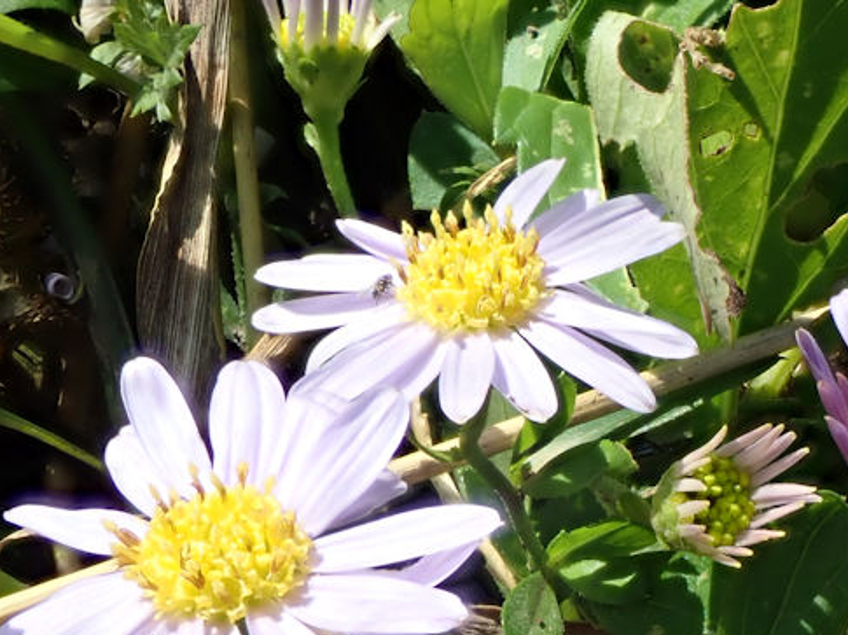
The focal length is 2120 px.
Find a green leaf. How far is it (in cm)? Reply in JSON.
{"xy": [661, 156], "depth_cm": 15.6}
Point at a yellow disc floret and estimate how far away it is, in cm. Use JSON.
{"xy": [217, 553], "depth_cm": 12.8}
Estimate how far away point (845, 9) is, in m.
0.15
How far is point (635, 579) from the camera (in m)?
0.15
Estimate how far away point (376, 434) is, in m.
0.13
